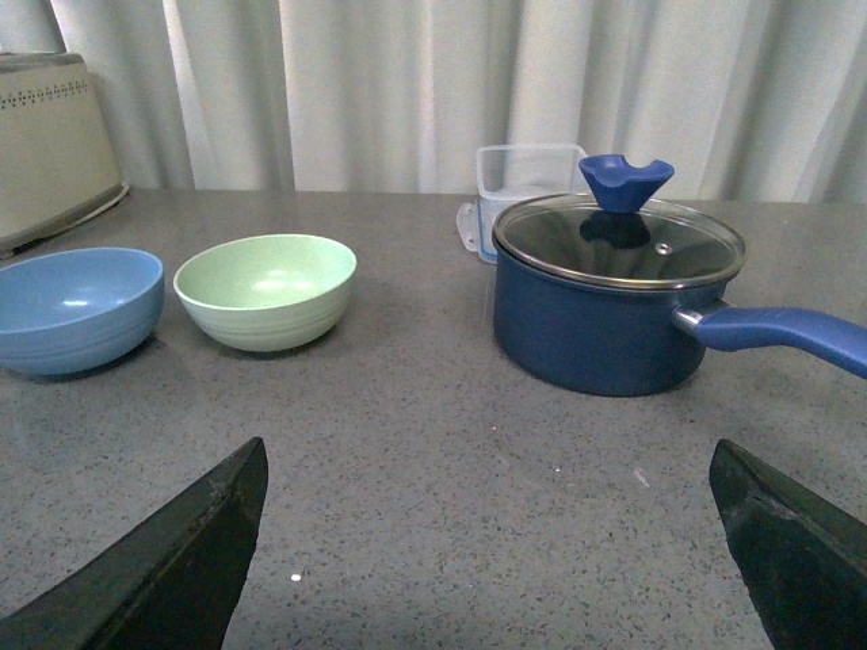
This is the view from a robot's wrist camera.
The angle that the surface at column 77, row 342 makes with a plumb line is 15°.
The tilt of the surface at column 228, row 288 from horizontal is 63°.
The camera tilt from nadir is 60°.
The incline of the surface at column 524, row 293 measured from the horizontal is 84°.
